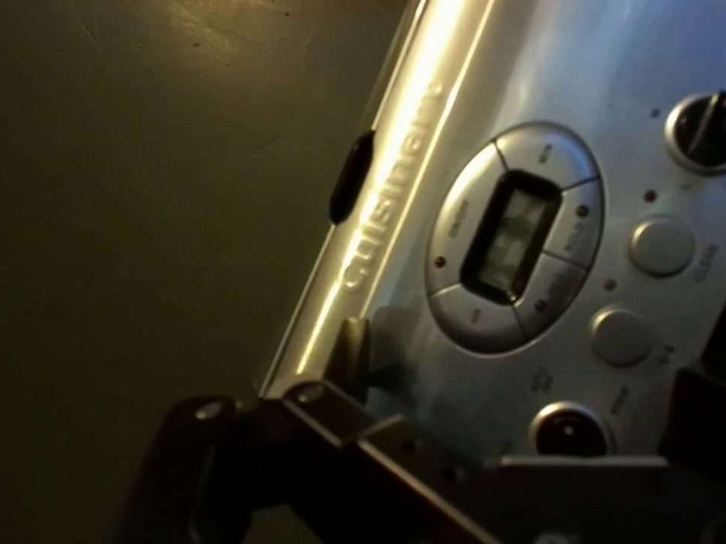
[request] Is the spot at (209, 298) at a shallower depth than the spot at (30, 93)?
[reply] yes
[request] In three-dimensional space, how far apart are the spot at (209, 298) and the spot at (167, 353)? Round it.
[reply] Somewhere around 6 cm.
[request] Depth of the spot at (94, 472) from the viewer? Round it.
[reply] It's about 49 cm away.
[request] Out of the spot at (318, 429) and the spot at (167, 353), which one is the farther away?
[reply] It's the spot at (167, 353).
[request] How far into the scene is the spot at (68, 337), counting from the camera? Round it.
[reply] That's 51 cm.
